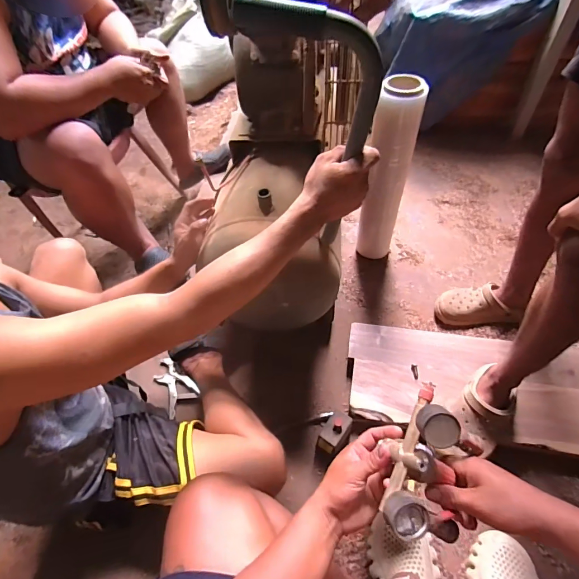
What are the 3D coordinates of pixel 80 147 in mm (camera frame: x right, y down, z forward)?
(-475, -322, 803)

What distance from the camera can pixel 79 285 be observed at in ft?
2.684

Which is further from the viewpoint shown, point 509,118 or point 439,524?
point 509,118

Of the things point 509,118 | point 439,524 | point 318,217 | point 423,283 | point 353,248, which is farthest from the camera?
point 509,118

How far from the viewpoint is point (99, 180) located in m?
0.877

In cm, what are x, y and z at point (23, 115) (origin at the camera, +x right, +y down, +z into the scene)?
(-58.5, -38.2, 77.7)

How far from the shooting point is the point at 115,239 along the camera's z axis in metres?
1.054

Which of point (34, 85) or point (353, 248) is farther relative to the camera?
point (353, 248)

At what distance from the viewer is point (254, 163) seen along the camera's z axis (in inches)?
31.28

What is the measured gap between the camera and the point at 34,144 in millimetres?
811

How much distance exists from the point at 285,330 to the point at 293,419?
22.6 cm

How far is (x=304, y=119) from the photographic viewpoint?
716 mm

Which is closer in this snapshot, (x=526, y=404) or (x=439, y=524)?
(x=439, y=524)

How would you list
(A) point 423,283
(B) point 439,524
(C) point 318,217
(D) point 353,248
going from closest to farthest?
(B) point 439,524 < (C) point 318,217 < (A) point 423,283 < (D) point 353,248

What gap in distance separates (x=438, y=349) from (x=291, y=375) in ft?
1.278

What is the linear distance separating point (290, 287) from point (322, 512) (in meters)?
0.451

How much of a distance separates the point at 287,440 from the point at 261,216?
551 millimetres

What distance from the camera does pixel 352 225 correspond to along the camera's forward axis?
1297mm

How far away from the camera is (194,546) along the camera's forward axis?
44.7cm

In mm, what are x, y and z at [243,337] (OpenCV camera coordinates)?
(-122, 129, 927)

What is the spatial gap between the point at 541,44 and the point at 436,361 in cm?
127.9

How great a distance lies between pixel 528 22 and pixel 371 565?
5.605 feet

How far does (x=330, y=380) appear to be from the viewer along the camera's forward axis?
3.009 ft
